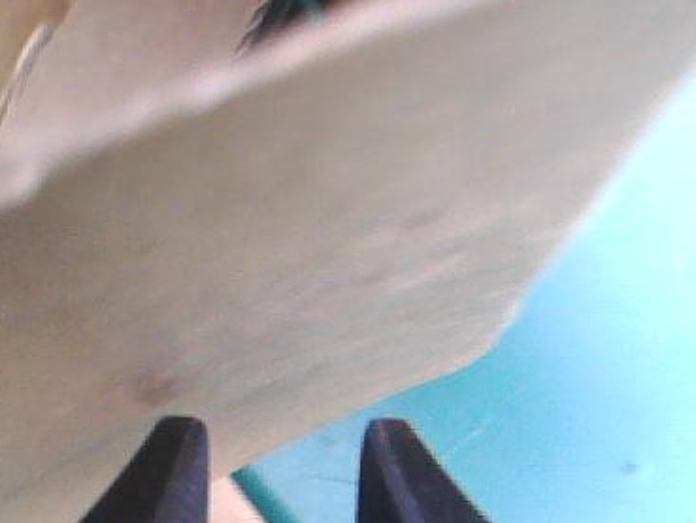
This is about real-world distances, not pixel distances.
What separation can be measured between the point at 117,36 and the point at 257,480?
4.78 inches

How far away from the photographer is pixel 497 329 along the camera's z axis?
216 mm

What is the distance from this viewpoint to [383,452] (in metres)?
0.108

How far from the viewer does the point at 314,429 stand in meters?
0.222

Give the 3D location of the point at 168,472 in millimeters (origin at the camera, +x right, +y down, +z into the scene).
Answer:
(-19, 23, 99)

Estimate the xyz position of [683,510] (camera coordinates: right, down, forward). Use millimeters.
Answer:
(79, 59, 231)

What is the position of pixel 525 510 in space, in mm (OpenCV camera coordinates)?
(43, 61, 236)

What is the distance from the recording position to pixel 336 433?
0.788ft

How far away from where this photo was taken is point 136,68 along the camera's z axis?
238 mm

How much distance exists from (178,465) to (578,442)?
0.501 ft

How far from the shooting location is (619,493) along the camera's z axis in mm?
233

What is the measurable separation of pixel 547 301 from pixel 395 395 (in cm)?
4.4

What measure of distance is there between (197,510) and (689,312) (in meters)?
0.158

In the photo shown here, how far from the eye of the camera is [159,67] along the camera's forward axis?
0.237 m

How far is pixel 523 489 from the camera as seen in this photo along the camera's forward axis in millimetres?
236

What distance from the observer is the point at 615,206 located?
23.0cm
